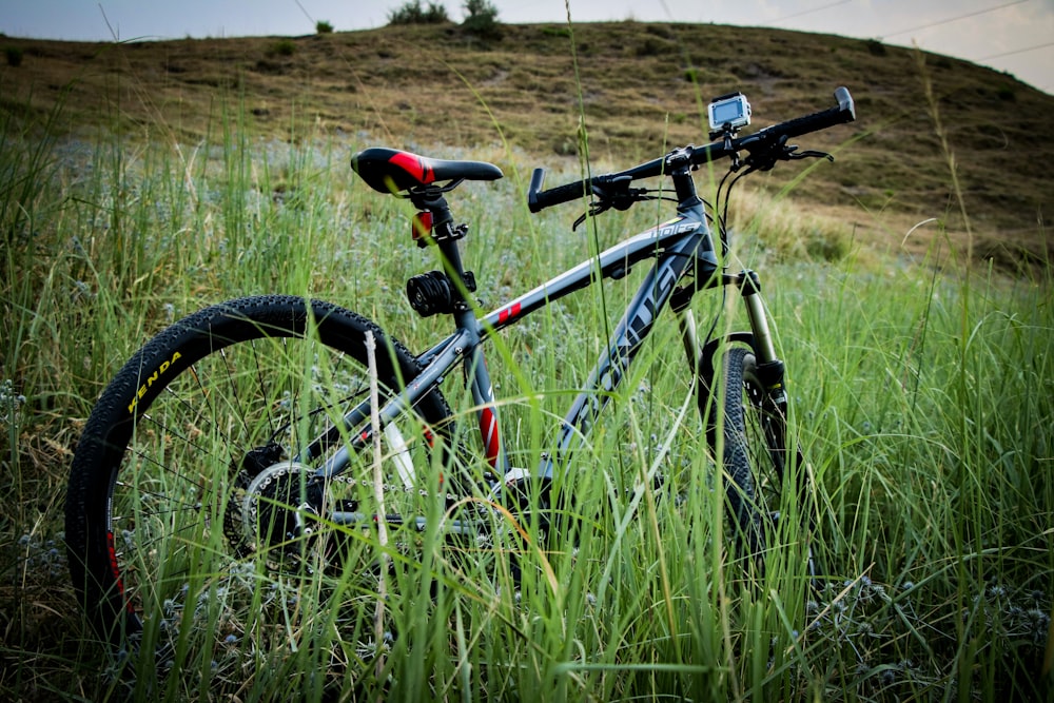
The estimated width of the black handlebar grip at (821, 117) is 32 millimeters.
